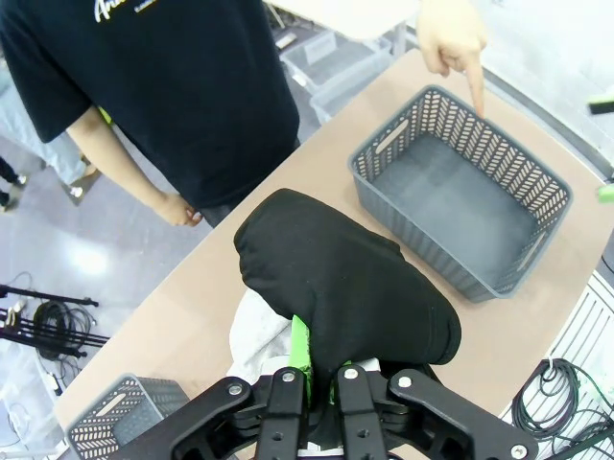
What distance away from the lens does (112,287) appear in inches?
64.56

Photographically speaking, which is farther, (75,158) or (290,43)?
(290,43)

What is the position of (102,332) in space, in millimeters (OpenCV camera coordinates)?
(-1070, 534, 1562)

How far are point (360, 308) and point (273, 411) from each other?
58mm

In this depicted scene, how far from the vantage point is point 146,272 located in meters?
1.63

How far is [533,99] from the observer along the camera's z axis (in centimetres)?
147.4

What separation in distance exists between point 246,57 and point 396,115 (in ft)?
0.86

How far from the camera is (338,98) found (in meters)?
1.68

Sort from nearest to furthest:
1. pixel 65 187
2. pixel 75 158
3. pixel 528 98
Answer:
pixel 528 98
pixel 75 158
pixel 65 187

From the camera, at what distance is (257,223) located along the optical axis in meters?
0.16

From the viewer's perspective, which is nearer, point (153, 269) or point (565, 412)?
point (565, 412)

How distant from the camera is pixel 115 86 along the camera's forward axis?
42.9 cm

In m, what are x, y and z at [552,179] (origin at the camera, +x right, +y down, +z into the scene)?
(0.379, -0.078, 0.437)

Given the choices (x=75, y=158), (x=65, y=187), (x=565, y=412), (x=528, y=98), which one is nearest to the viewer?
(x=565, y=412)

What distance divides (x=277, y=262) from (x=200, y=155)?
1.758ft

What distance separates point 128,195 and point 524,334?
77.01 inches

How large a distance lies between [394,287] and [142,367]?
0.59m

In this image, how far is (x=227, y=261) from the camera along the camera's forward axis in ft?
2.01

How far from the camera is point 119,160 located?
0.61 m

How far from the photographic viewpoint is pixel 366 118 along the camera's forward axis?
26.07 inches

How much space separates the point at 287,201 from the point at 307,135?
1.63 metres

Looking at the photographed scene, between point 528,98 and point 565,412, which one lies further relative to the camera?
point 528,98

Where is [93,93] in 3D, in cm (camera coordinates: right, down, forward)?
(-32.6, -21.1, 43.6)
